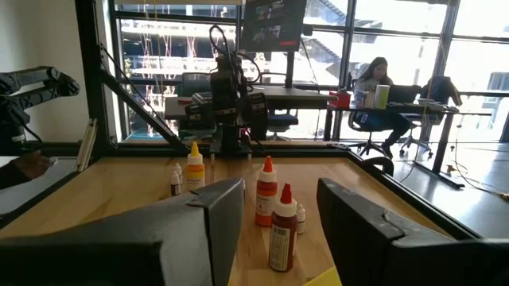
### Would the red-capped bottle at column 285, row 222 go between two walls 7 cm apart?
Yes.

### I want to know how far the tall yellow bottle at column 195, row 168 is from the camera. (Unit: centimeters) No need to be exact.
~48 cm.

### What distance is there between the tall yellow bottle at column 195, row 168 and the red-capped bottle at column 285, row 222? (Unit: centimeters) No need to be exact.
~23 cm.

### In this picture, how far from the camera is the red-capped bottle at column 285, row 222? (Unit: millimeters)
~319 mm.

